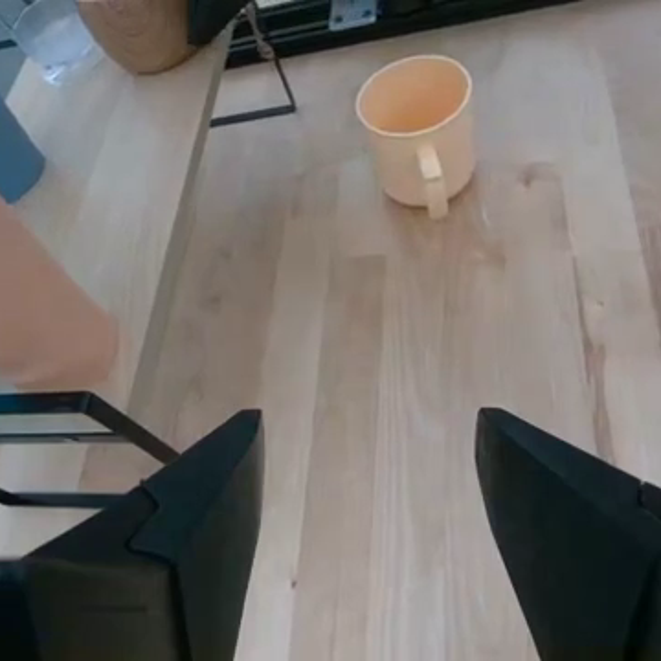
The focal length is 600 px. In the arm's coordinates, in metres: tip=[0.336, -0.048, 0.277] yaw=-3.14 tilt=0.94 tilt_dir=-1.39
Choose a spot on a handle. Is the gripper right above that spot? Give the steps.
Handle: at (426, 153)
Where the gripper would land: (458, 628)
Error right in the picture ≈ 0.019 m (measured in the arm's xy plane; from this camera angle, the point appears left of the landing spot)
Error up in the picture ≈ 0.297 m
Picture right, in the arm's axes = (cos(yaw), sin(yaw)) = (cos(-3.14), sin(-3.14)) = (-1.000, -0.002)
Picture up, in the arm's axes = (-sin(yaw), cos(yaw)) = (0.002, -1.000)
Move = error right * picture right + error up * picture up = 0.019 * (-1.000, -0.002) + 0.297 * (0.002, -1.000) = (-0.018, -0.297) m
New position = tip + move = (0.336, -0.048) + (-0.018, -0.297) = (0.318, -0.345) m
Length of the move = sqrt((-0.018)^2 + (-0.297)^2) = 0.298 m
Lined up (within 0.02 m)? 0.298 >= 0.02, so no
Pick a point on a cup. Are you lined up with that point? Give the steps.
Cup: at (414, 109)
Where the gripper would land: (458, 628)
Error right in the picture ≈ 0.015 m (measured in the arm's xy plane; from this camera angle, the point appears left of the landing spot)
Error up in the picture ≈ 0.378 m
Picture right, in the arm's axes = (cos(yaw), sin(yaw)) = (cos(-3.14), sin(-3.14)) = (-1.000, -0.002)
Picture up, in the arm's axes = (-sin(yaw), cos(yaw)) = (0.002, -1.000)
Move = error right * picture right + error up * picture up = 0.015 * (-1.000, -0.002) + 0.378 * (0.002, -1.000) = (-0.014, -0.378) m
New position = tip + move = (0.336, -0.048) + (-0.014, -0.378) = (0.322, -0.426) m
Length of the move = sqrt((-0.014)^2 + (-0.378)^2) = 0.378 m
Lined up (within 0.02 m)? 0.378 >= 0.02, so no
